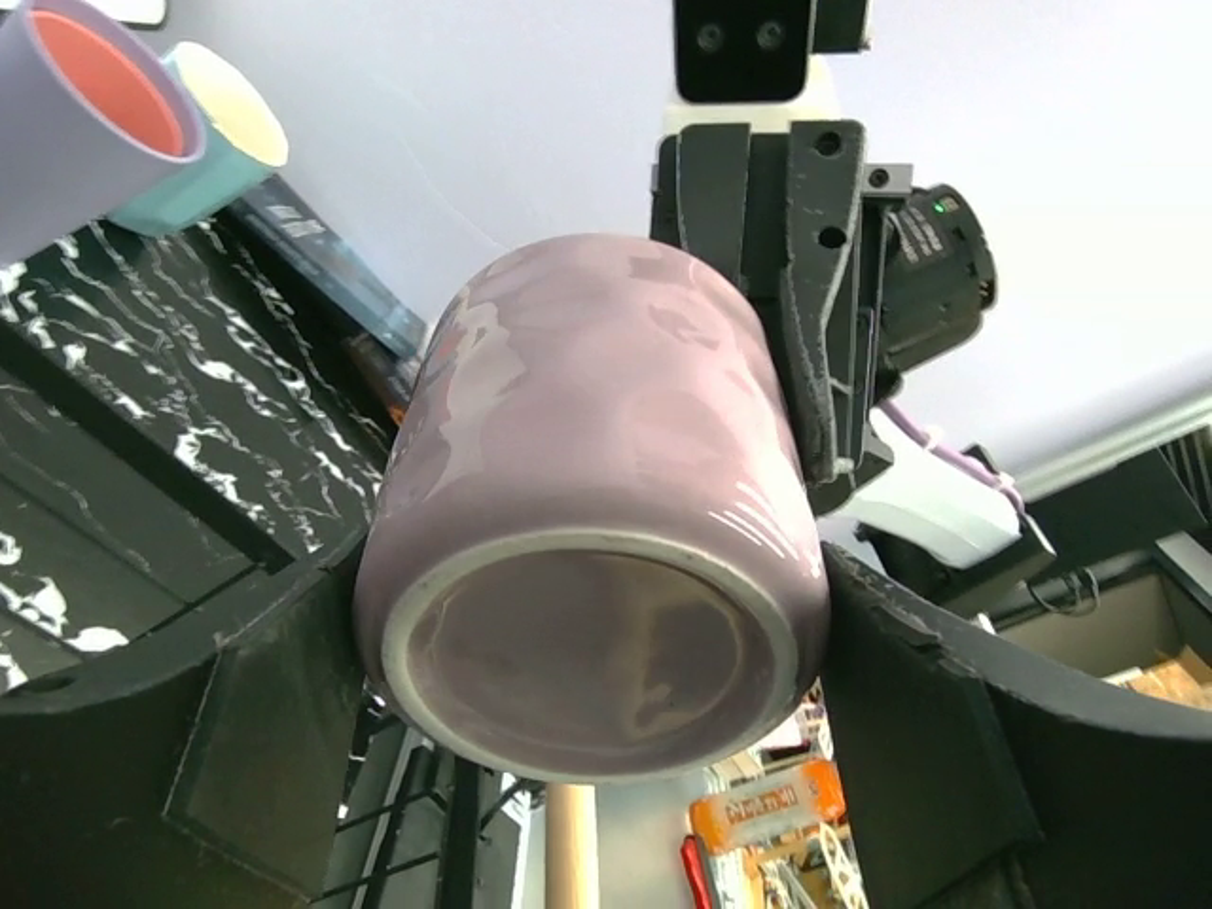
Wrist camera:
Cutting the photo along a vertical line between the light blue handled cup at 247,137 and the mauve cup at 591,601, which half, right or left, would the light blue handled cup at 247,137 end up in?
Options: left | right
left
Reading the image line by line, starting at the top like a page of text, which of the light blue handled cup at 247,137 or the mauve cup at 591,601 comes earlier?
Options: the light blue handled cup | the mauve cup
the light blue handled cup
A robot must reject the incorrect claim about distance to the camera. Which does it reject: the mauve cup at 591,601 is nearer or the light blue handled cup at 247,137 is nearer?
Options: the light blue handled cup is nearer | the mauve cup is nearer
the light blue handled cup is nearer
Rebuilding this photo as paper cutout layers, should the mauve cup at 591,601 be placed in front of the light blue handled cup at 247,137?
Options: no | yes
yes
